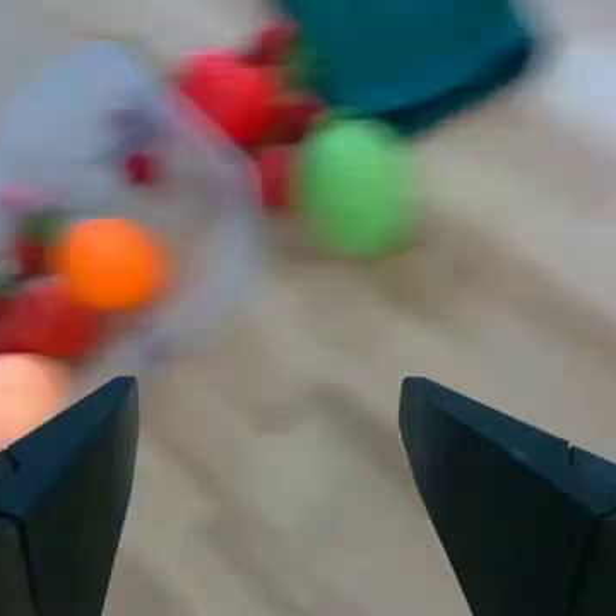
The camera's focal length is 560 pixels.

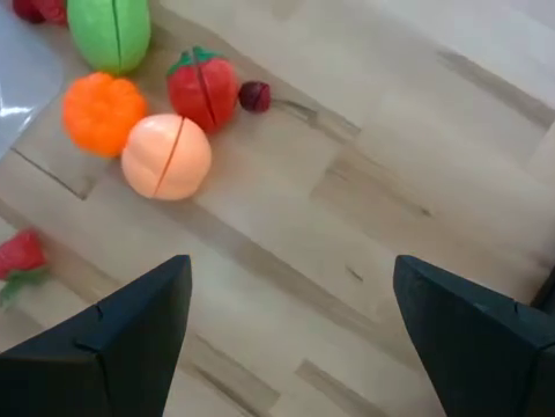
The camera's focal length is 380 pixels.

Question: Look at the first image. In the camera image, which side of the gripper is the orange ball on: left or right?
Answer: left

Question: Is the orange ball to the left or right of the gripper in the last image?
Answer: left

